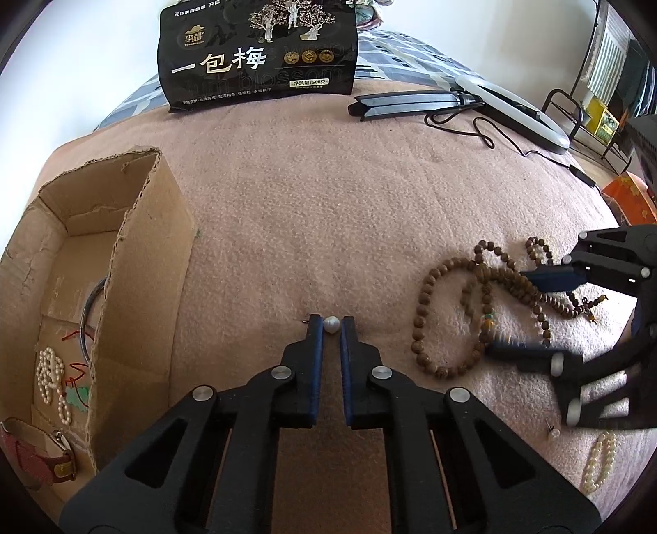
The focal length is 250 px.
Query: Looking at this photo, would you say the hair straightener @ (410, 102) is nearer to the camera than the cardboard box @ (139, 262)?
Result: nope
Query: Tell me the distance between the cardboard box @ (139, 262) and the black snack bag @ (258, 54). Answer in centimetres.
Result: approx 26.4 centimetres
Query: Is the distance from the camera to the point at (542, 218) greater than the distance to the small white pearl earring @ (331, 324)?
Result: yep
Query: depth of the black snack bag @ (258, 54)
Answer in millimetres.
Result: Its depth is about 207 millimetres.
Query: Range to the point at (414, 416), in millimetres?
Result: 57 millimetres.
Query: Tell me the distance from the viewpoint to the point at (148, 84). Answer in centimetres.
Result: Close to 42.1 centimetres.
